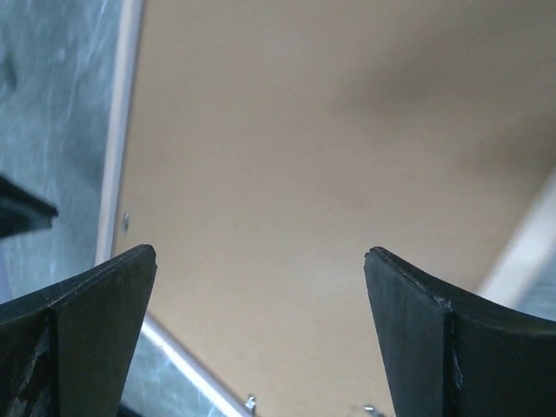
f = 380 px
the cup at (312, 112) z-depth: Not in frame.
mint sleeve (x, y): No mint sleeve in this image.
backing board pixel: (317, 156)
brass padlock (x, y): Not visible.
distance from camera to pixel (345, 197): 242 millimeters.
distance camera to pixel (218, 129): 291 millimeters.
